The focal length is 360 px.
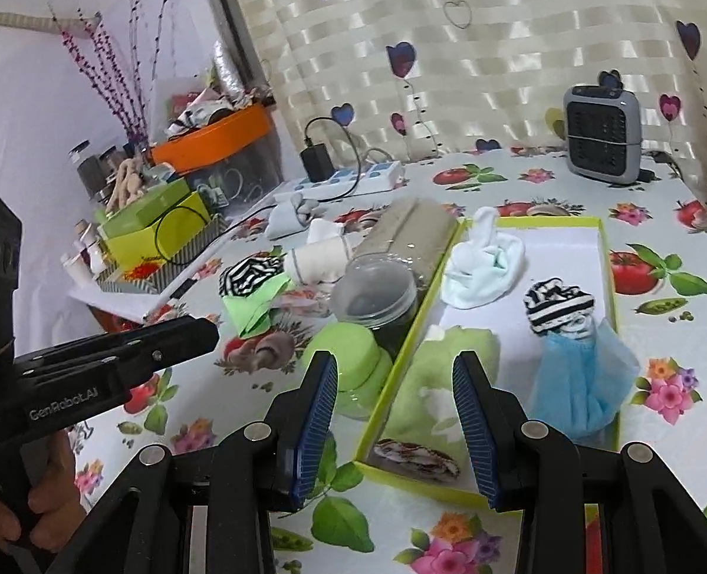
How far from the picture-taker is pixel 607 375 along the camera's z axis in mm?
160

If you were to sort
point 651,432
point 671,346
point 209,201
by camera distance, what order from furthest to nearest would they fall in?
point 209,201, point 671,346, point 651,432

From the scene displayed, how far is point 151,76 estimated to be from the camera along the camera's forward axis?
762mm

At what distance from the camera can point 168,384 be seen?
37.5 centimetres

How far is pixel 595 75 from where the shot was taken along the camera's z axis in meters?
0.412

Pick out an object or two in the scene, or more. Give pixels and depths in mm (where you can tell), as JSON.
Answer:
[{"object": "green towel", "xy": [444, 381]}, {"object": "yellow-rimmed white tray", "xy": [602, 252]}, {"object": "blue cloth", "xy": [577, 381], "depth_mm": 180}, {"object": "striped black-and-white roll", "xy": [556, 304], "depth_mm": 224}, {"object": "pale mint sock", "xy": [483, 266], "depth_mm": 294}]

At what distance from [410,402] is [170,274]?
0.553m

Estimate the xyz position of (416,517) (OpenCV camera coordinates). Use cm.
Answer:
(3.4, 14.2, 18.8)

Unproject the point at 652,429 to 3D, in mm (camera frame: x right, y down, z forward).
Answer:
(188, 96, 161)

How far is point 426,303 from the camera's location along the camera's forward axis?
0.953ft

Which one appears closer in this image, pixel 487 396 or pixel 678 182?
pixel 487 396

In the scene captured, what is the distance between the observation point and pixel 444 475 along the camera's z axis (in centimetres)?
18.4

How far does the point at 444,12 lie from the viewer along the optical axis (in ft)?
1.433

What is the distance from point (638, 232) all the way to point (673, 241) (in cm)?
4.4

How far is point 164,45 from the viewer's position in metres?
0.733

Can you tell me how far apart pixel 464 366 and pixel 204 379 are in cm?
33.0

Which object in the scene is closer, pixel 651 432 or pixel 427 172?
pixel 651 432

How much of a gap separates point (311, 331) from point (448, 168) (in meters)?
0.398
